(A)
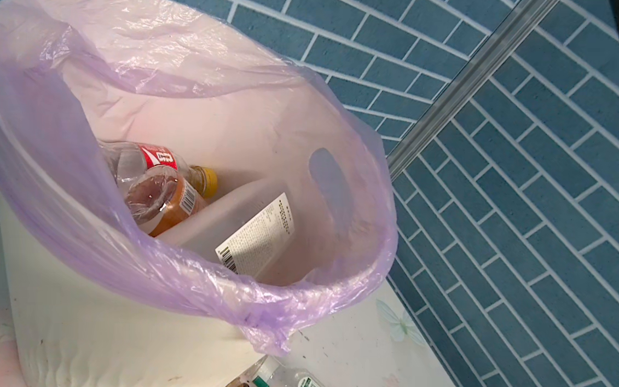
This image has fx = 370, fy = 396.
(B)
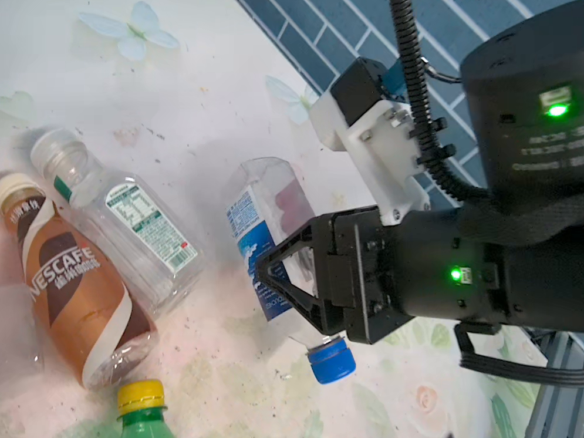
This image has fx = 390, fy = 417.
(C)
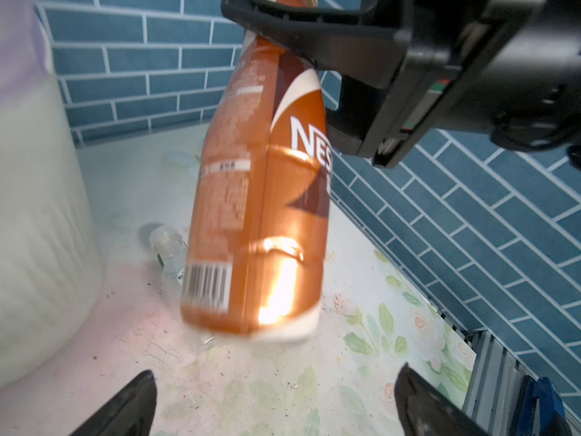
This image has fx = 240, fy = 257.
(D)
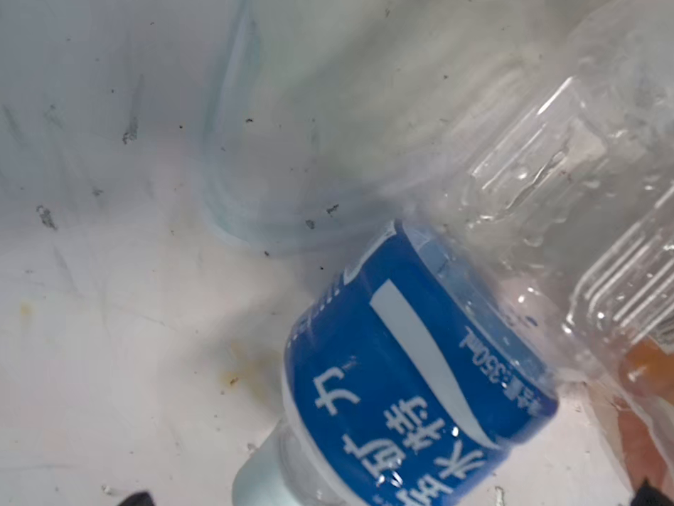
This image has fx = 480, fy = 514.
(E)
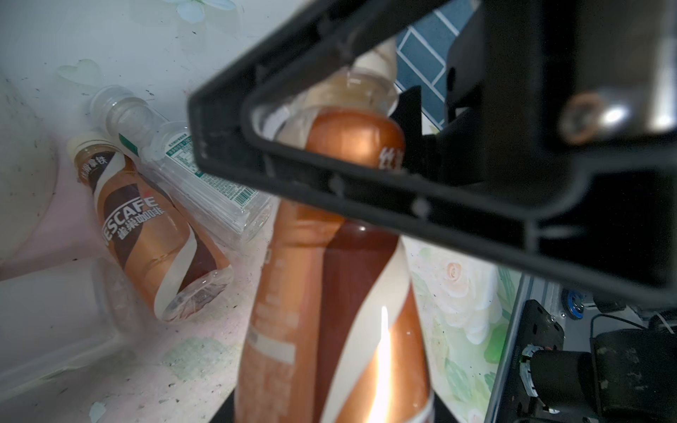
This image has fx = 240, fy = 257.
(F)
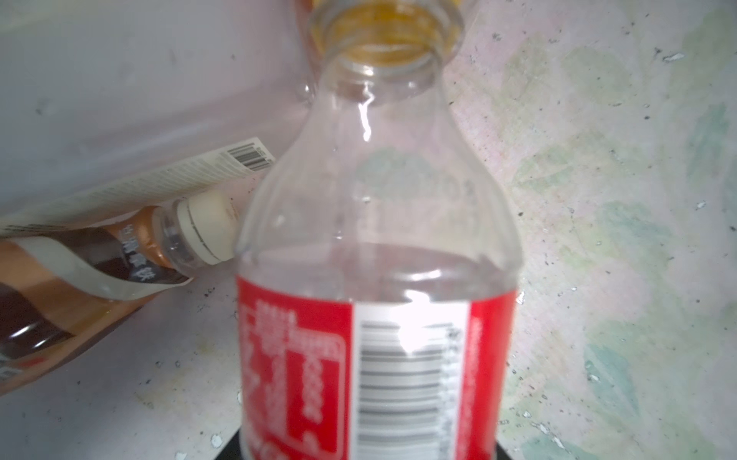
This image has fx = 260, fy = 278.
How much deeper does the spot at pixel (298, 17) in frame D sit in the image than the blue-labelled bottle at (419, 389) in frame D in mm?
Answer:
48
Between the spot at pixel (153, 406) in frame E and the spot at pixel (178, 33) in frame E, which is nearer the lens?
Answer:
spot at pixel (153, 406) in frame E
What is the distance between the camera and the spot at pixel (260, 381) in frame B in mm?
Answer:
334
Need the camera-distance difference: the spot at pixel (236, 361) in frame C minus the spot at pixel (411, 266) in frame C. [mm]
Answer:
-288
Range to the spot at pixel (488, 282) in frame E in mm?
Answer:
360
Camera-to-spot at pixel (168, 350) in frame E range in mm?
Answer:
194
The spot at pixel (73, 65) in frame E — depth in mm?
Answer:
243
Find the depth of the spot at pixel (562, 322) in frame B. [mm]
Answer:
183
